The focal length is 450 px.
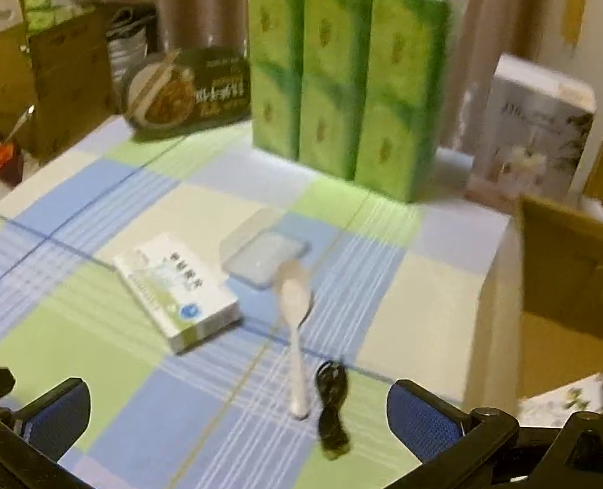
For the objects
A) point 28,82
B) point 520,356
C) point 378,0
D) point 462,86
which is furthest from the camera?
point 462,86

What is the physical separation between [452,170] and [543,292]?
27.9 centimetres

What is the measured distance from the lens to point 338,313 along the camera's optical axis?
0.426 meters

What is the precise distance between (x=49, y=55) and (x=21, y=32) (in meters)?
0.156

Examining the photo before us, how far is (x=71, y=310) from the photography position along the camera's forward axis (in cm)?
39.4

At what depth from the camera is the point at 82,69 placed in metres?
1.225

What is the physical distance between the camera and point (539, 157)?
0.509 metres

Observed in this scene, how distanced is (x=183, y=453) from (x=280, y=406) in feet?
0.275

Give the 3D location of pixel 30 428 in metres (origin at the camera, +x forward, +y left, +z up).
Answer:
(0.079, 0.056, -0.038)

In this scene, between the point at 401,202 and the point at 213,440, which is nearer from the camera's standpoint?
the point at 213,440

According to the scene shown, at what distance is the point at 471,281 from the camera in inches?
18.61

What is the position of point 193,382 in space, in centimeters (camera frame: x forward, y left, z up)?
(35.4, 8.5, -11.1)

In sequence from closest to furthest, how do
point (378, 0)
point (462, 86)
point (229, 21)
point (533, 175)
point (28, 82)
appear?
point (378, 0)
point (533, 175)
point (28, 82)
point (462, 86)
point (229, 21)

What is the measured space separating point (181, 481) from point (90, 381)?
0.390 feet

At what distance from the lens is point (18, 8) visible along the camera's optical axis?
124.5cm

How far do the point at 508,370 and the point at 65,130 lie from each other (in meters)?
1.342

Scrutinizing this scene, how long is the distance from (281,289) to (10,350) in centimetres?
26.0

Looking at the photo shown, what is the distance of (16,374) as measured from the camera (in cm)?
32.9

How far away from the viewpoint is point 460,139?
1465 millimetres

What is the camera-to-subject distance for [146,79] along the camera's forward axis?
60.2 centimetres

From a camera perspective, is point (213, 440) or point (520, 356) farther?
point (213, 440)

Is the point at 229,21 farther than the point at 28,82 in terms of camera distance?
Yes

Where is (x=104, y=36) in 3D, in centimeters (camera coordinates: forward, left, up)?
(129.4, 61.4, 69.2)
